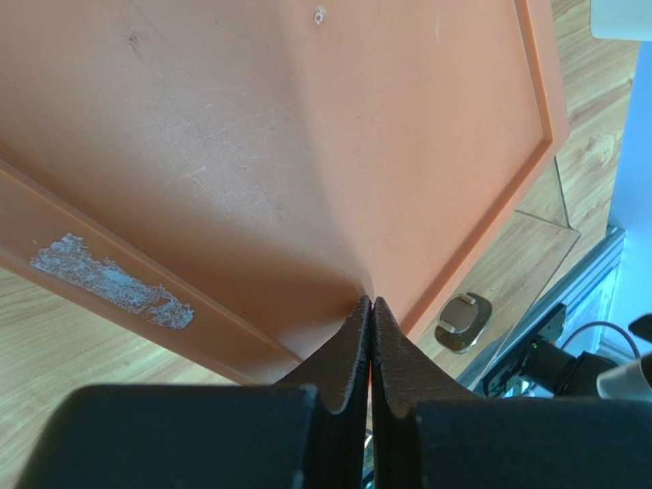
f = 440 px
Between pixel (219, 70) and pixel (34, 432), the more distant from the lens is pixel (34, 432).
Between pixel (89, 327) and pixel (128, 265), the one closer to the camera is pixel (128, 265).
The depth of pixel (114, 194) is 9.0 cm.
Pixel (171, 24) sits 8.6 cm from the camera.
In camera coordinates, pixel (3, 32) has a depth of 7.3 cm.
